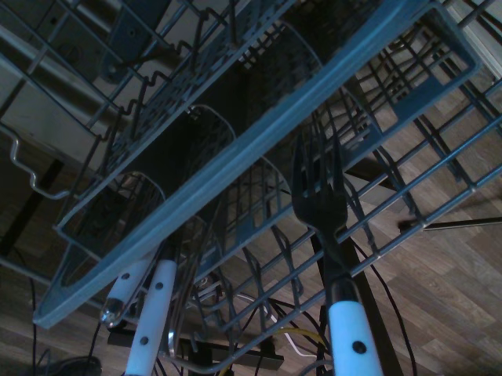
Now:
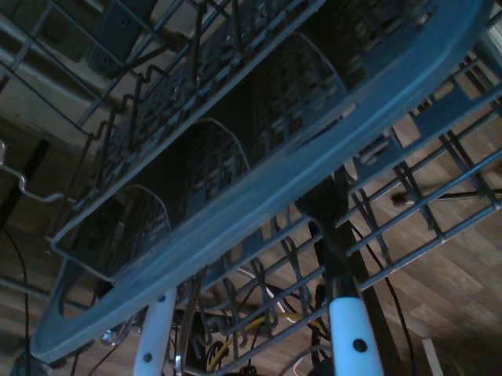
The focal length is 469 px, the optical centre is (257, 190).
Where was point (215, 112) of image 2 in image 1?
[209, 99]
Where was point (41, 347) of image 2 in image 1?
[42, 314]
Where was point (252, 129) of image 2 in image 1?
[247, 121]
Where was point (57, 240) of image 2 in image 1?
[63, 225]
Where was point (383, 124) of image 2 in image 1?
[346, 72]
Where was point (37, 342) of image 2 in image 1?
[39, 312]
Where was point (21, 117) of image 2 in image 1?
[35, 137]
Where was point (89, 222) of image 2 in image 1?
[92, 212]
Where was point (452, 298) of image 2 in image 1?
[464, 331]
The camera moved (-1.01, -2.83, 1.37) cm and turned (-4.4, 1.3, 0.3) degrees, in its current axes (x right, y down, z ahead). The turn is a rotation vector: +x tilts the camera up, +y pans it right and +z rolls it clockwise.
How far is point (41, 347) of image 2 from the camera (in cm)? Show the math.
In image 1: (42, 314)
Lens distortion: small
With the camera's turn undone = (42, 314) rotated by (4.4, -1.3, -0.3) degrees = (33, 278)
Disparity in y = 278 - 347 = -69 px
Pixels from centre = 278 - 190 = 88 px
Depth = (focal length * move down - pixels from centre * move ahead) / disparity = (469 * (-2.83) - 88 * 1.37) / (-69) = (-1327.27 - 120.56) / (-69) = -1447.83 / (-69) = 21.0 cm
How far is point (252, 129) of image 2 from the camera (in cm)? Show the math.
In image 1: (247, 121)
Lens distortion: small
With the camera's turn undone = (247, 121) rotated by (4.4, -1.3, -0.3) degrees = (236, 84)
Disparity in y = 84 - 129 = -45 px
Pixels from centre = 84 - 190 = -106 px
Depth = (focal length * move down - pixels from centre * move ahead) / disparity = (469 * (-2.83) - (-106) * 1.37) / (-45) = (-1327.27 - (-145.22)) / (-45) = -1182.05 / (-45) = 26.3 cm
